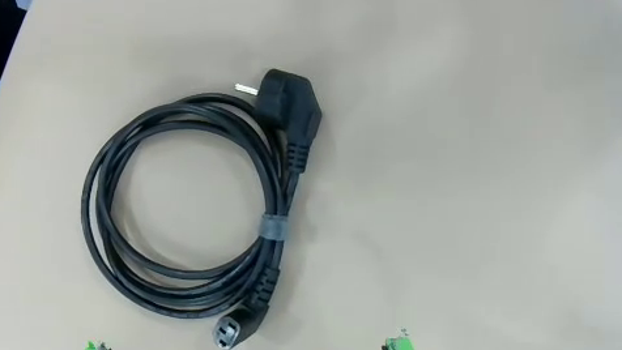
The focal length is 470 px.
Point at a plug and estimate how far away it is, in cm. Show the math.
Pixel: (289, 110)
Edges: (271, 127), (315, 98)
Apparent size = sqrt((315 - 271)^2 + (127 - 98)^2) = 53 px
True size: about 3.4 cm
Depth = focal length * true size / apparent size = 470 * 3.4 / 53 = 30.2 cm
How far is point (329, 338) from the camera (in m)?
0.307
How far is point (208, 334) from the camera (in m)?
0.328
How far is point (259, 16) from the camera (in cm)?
31.2
